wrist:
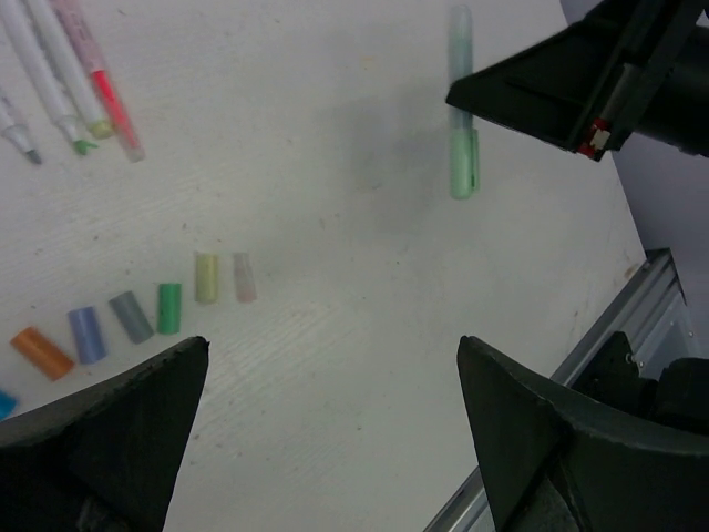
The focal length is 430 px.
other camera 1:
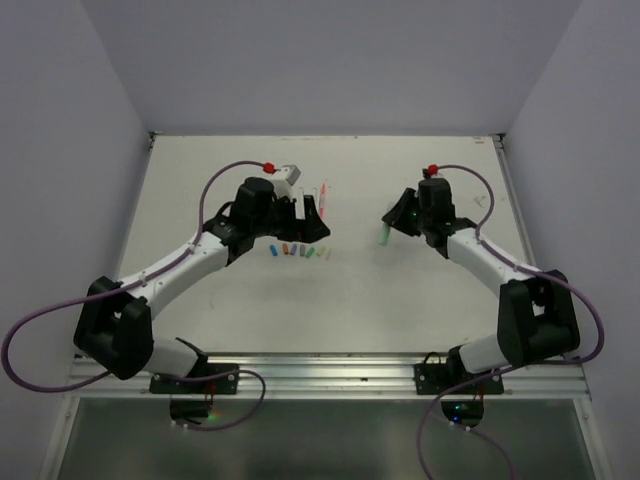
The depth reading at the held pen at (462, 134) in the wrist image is 27.4 centimetres.
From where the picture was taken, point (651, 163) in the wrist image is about 61.7 centimetres away.
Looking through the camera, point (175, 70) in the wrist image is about 28.1 centimetres away.
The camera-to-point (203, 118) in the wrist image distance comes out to 28.9 centimetres.
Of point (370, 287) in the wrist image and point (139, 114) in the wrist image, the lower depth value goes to point (139, 114) in the wrist image.
